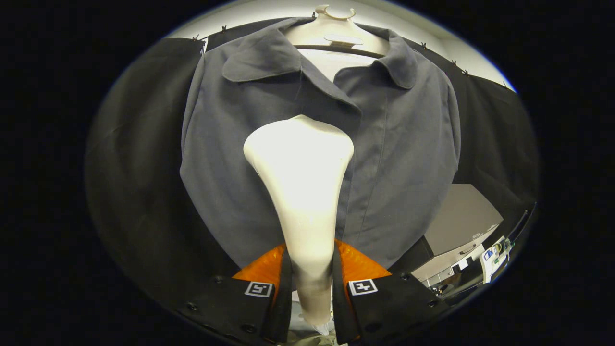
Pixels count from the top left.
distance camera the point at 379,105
The range from the camera to the point at 379,105 is 16.2cm.

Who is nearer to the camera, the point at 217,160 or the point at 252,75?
Between the point at 217,160 and the point at 252,75, the one closer to the camera is the point at 252,75.

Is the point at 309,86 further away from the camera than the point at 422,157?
nope

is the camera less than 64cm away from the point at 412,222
yep

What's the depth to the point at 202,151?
From the lens, the point at 202,151 is about 16.9cm away.

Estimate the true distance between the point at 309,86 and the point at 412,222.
Measured point to point, the point at 309,86 and the point at 412,222 are 31.9cm apart.

